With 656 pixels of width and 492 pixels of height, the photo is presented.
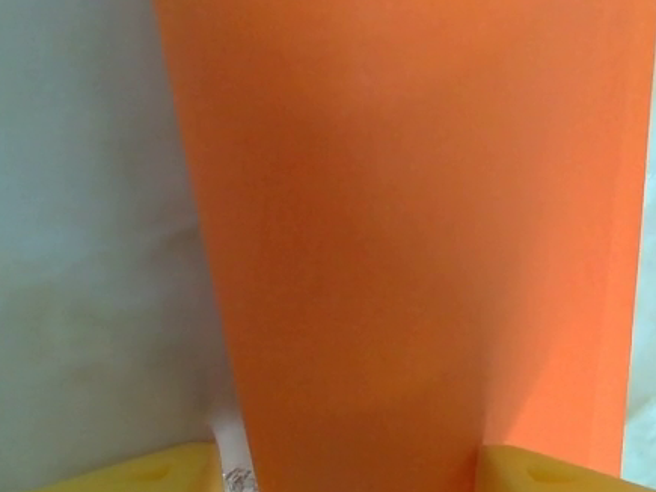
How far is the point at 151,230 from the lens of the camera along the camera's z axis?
7.7 cm

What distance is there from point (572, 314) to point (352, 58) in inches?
2.78

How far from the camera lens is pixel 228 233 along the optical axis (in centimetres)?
8.1

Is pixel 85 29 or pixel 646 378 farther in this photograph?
pixel 646 378

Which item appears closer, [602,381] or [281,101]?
[281,101]

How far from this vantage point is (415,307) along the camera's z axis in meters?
0.092

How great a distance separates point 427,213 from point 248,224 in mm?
27

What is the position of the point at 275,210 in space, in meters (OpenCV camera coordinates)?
(-0.007, -0.005, 0.080)

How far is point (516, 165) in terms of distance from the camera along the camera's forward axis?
0.094m

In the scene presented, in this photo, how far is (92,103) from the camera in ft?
0.227

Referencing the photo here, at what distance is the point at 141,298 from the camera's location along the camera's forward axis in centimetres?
7.9

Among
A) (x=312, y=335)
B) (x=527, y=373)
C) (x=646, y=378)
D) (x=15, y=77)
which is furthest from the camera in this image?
(x=646, y=378)

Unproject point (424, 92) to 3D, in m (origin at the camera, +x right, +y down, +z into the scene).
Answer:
(0.014, -0.021, 0.083)

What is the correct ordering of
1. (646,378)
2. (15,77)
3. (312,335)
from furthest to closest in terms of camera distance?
(646,378) → (312,335) → (15,77)

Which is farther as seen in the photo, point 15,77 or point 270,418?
point 270,418

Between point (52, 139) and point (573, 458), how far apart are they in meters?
0.124

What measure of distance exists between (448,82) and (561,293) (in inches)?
1.99

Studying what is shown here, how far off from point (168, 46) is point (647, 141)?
0.090m

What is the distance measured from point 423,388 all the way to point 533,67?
5.3cm

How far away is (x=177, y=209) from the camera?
0.077m

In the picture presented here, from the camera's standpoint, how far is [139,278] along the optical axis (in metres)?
0.078

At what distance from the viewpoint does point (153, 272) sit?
0.079m

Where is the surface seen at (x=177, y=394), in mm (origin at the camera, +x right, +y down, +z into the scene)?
(-22, 22, 87)
